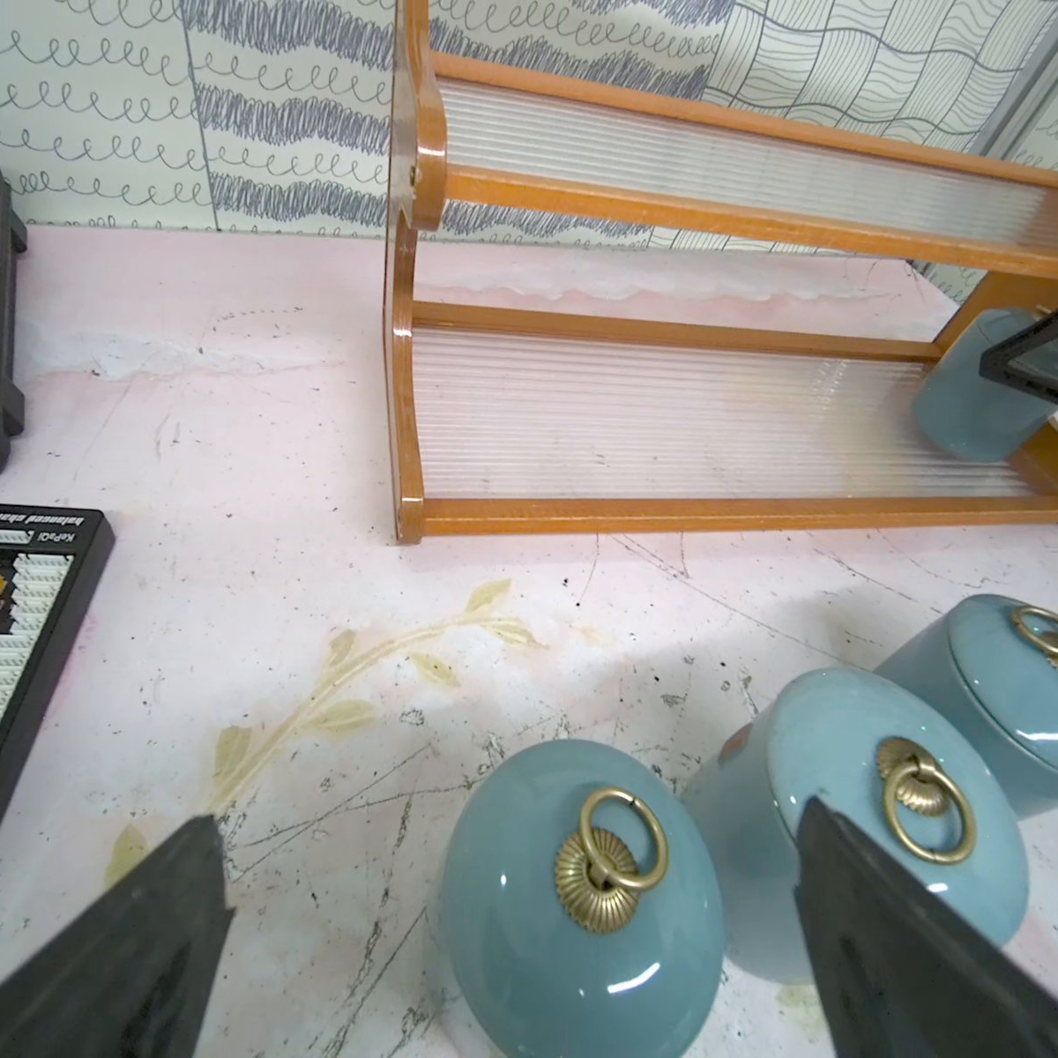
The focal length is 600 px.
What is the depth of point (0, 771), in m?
0.201
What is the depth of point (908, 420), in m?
0.481
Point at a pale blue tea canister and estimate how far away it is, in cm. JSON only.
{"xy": [576, 905], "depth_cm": 14.2}
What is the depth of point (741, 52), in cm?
51.2
